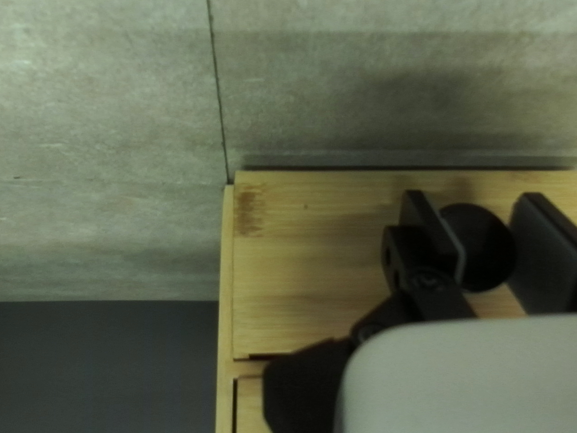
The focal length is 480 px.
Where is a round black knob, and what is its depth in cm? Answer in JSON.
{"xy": [479, 247], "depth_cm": 15.4}
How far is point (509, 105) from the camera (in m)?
0.166
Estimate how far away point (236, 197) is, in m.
0.186
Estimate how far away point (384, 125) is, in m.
0.177
